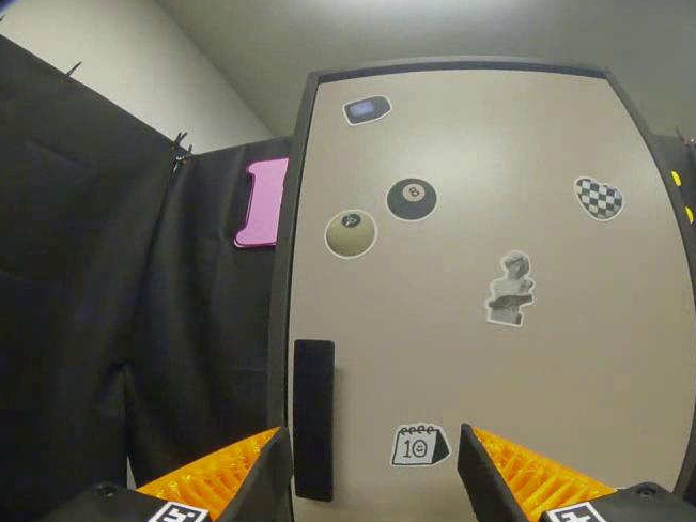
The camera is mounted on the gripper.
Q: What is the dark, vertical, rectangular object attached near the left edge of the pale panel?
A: A black handle
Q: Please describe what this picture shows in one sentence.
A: A gripper with two orange fingers faces a pale, dark-framed panel decorated with several stickers, with black fabric hanging to the left.
Q: camera to the spot at 264,243 distance pls
(in inches) Round it.
A: The spot at 264,243 has a depth from the camera of 34 inches.
Q: What distance is the spot at 112,428 from the camera at? (in inches) Round it.
A: The camera is separated from the spot at 112,428 by 29 inches.
Q: Tell me the distance from the viewpoint to the cabinet door located at 492,344. (in inches) Round it.
A: The camera sees the cabinet door located at 492,344 at a depth of 9 inches.
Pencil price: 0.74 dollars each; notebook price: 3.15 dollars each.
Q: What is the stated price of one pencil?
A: 0.74 dollars
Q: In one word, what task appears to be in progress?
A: Opening
Q: Tell me whether the handle located at 314,419 is closer to the camera than the spot at 140,136. Return a boolean.
A: true
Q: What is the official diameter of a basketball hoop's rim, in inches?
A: 18 inches
